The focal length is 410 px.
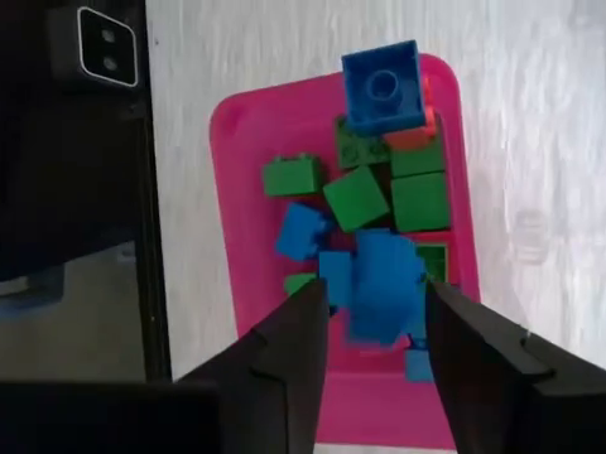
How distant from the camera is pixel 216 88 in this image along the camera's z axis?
0.299m

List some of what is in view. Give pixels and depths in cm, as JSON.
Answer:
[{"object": "blurred blue block", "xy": [384, 298], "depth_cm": 21.0}]

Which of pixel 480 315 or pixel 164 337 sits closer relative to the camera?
pixel 480 315

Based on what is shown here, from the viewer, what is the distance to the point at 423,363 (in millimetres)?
226

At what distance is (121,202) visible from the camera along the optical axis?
340 millimetres

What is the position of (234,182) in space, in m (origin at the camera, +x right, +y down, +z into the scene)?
(-0.042, -0.028, 0.260)

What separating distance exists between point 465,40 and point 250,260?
0.185 metres

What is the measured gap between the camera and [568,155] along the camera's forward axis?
0.714ft

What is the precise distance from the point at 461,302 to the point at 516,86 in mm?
189

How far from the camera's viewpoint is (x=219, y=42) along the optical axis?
0.295 m

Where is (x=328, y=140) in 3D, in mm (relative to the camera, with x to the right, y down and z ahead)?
(17, -55, 265)

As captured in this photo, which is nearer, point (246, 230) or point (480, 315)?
point (480, 315)

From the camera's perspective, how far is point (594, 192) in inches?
8.43

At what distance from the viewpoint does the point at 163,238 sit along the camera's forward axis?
1.081 ft

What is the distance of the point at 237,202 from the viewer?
262mm

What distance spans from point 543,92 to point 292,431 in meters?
0.233

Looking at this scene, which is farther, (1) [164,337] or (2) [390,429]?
(1) [164,337]

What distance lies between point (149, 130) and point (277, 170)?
5.15 inches
